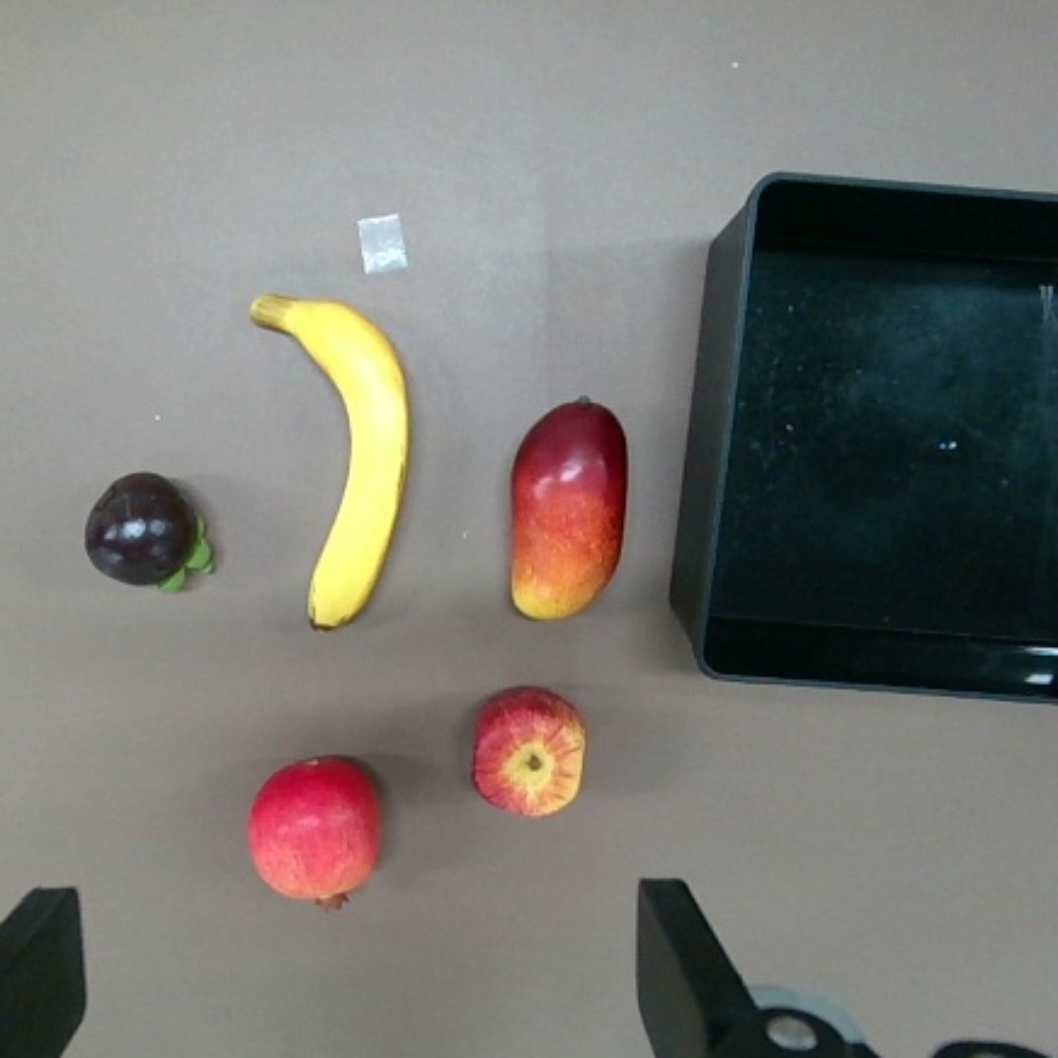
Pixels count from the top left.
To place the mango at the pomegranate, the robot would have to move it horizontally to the left in the image.
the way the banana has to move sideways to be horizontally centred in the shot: right.
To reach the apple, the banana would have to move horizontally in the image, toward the right.
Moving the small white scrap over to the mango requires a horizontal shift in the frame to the right.
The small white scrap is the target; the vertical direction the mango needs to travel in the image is up.
